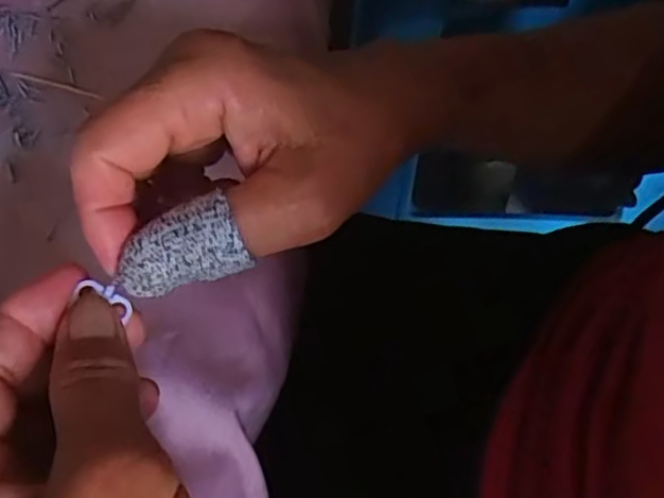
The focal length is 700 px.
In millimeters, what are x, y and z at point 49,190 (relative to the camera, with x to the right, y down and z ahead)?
(-132, -27, 314)

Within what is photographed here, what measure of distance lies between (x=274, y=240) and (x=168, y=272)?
3.3cm

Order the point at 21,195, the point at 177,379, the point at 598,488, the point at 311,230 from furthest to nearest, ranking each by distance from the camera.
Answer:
the point at 21,195, the point at 177,379, the point at 311,230, the point at 598,488

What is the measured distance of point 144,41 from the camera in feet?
1.210

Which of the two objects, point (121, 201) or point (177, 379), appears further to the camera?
point (177, 379)

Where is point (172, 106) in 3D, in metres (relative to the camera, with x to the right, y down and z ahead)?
(-0.047, -0.042, 0.199)

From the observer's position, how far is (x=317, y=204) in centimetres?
21.2

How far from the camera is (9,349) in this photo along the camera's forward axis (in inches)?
7.42

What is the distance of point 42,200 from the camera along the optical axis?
1.018 ft

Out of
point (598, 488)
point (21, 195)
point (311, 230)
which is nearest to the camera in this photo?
point (598, 488)

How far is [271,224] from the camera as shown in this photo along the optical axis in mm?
210

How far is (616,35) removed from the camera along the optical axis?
1.003 feet

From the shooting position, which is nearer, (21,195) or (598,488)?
(598,488)

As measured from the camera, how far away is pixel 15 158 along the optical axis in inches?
12.70

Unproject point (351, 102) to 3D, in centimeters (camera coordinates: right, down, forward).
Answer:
(0.6, -4.7, 22.2)

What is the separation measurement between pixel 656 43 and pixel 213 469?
24.9 cm

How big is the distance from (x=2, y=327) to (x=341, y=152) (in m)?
0.110

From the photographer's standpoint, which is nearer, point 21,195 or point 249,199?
point 249,199

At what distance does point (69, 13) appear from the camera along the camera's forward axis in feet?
1.266

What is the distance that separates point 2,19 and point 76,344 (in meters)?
0.277

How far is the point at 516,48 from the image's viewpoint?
289 mm

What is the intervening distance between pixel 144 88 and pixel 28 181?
5.88 inches

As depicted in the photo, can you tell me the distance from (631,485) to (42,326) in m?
0.158
